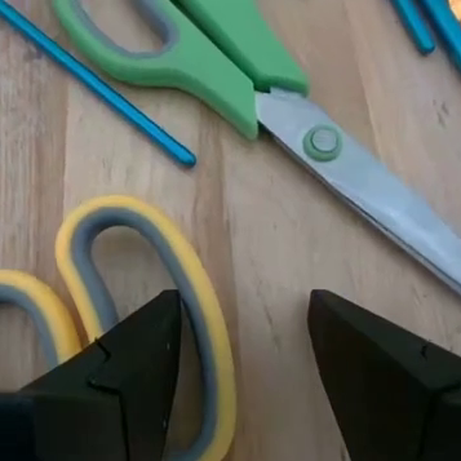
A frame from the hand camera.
How much should the end effector move right or left, up or down, and forward or back to get to the scissors at (1, 286)?
Answer:
left 59 mm, up 9 mm, back 5 mm
